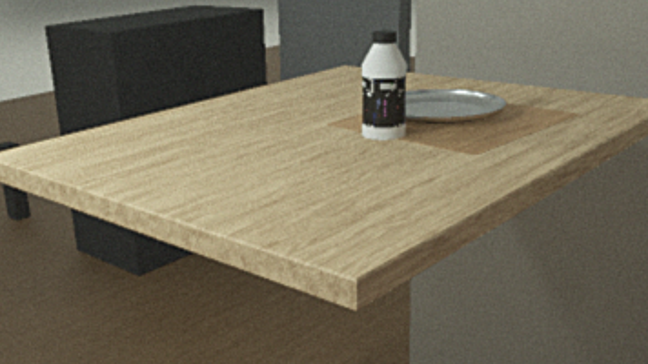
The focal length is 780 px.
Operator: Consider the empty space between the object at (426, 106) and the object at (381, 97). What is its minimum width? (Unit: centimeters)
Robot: ~1.5cm
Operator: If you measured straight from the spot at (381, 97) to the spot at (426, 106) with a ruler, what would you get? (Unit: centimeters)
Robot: ~19.1cm
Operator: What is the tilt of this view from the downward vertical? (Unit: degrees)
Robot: ~72 degrees
